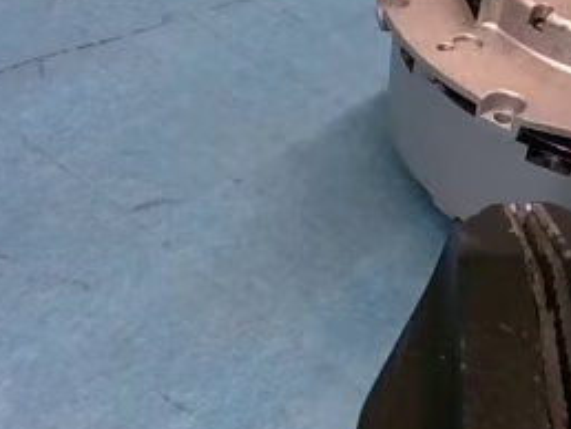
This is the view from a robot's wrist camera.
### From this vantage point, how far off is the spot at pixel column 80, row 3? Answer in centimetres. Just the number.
22.4

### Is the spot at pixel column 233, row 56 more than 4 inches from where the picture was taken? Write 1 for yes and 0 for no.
1

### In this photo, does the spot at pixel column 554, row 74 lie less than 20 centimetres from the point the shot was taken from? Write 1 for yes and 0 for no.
1

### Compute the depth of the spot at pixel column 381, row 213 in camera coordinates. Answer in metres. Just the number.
0.173

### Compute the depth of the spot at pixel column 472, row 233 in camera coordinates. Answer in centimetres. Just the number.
8.5

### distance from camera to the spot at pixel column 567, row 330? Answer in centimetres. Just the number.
7.1

